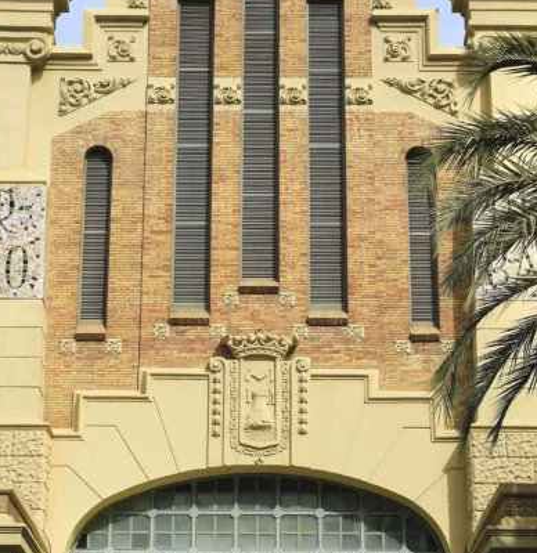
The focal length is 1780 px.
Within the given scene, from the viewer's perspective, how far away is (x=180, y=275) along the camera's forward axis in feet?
86.4

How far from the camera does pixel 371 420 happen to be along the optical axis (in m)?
25.3

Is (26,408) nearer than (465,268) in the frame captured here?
No

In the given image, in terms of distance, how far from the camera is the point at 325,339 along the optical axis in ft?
84.8

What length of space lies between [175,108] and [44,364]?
14.7 feet

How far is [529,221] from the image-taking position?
20.0m

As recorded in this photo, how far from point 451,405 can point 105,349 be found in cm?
561

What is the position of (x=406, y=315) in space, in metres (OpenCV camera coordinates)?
(2.02, 0.58, 26.05)

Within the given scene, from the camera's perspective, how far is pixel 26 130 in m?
26.7

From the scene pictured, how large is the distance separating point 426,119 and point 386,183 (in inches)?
48.4

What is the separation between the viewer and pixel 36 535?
943 inches

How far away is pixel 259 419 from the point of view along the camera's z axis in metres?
25.1

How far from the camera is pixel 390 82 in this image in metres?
27.3

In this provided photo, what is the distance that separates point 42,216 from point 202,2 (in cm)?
460

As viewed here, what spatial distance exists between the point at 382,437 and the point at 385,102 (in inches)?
210

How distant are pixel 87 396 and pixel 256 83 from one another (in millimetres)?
5670

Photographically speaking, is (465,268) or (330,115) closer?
(465,268)

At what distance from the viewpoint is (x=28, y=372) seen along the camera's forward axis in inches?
992

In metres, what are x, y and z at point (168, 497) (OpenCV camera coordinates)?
(-1.42, 3.13, 25.33)

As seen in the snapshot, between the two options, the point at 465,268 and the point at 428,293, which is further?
the point at 428,293

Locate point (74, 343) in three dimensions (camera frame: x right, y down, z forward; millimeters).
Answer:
(-2830, 976, 25892)
